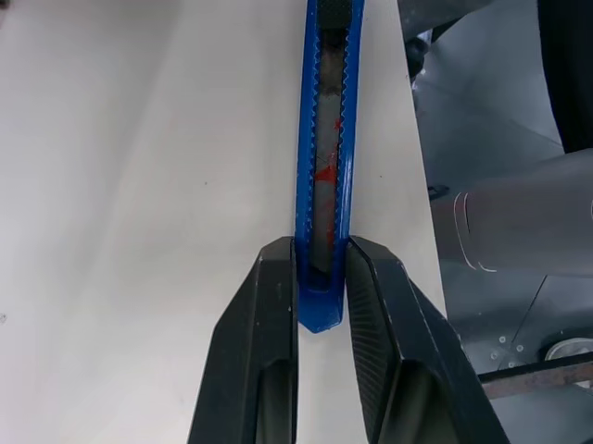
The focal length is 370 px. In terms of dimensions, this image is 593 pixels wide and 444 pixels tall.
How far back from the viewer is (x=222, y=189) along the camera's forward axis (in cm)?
10.8

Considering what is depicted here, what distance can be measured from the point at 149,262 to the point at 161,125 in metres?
0.041

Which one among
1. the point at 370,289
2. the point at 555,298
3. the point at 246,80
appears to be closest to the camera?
the point at 370,289

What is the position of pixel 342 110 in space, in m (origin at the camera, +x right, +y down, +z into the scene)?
(0.012, -0.029, 0.095)

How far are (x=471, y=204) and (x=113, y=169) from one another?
13.03 inches

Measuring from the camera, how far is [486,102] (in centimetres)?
83.8

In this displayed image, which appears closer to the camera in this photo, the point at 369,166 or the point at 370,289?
the point at 370,289

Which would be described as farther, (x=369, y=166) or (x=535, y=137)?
(x=535, y=137)

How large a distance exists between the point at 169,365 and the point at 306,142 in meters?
0.076

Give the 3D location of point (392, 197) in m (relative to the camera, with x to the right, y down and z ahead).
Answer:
(0.029, -0.007, 0.110)

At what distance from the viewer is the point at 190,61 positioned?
0.109 meters

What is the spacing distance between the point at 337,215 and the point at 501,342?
2.871ft

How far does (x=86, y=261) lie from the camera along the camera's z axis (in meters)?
0.110

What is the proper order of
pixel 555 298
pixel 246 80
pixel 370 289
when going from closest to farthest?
pixel 370 289
pixel 246 80
pixel 555 298

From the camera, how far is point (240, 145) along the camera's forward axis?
108mm

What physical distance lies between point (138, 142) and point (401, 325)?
0.297 ft

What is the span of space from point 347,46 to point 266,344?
3.04 inches

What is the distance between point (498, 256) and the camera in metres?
0.319

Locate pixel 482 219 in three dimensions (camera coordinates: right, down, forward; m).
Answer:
(0.172, -0.002, 0.337)

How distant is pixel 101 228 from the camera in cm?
11.0

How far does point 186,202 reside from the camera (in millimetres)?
108

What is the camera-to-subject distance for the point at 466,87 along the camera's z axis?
839mm

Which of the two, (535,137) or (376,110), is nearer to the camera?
(376,110)
